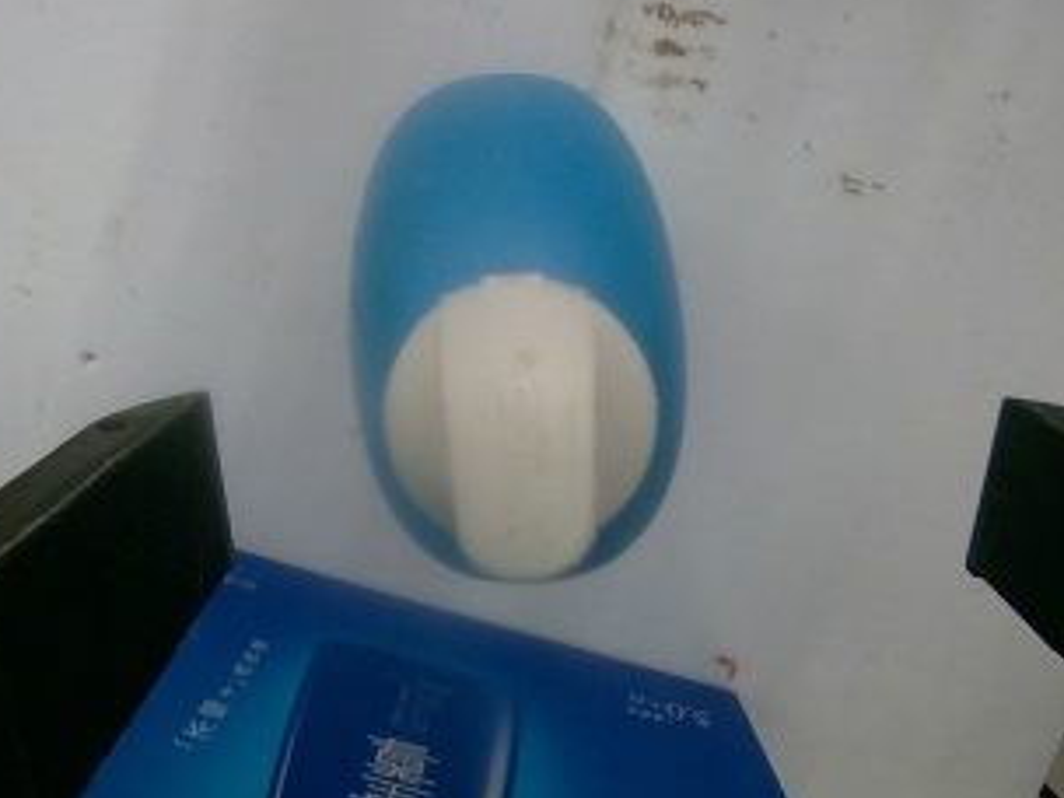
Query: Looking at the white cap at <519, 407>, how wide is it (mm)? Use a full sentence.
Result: The white cap at <519, 407> has a width of 32 millimeters.
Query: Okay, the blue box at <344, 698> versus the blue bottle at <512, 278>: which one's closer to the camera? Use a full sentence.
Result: Looking at the blue box at <344, 698> and the blue bottle at <512, 278>, what sits nearer the lens is the blue bottle.
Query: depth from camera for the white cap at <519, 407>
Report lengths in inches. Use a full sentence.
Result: The white cap at <519, 407> lies at roughly 3.3 inches from the camera.
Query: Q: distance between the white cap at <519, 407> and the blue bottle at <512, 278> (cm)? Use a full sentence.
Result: The direct distance between the white cap at <519, 407> and the blue bottle at <512, 278> works out to 2.0 centimeters.
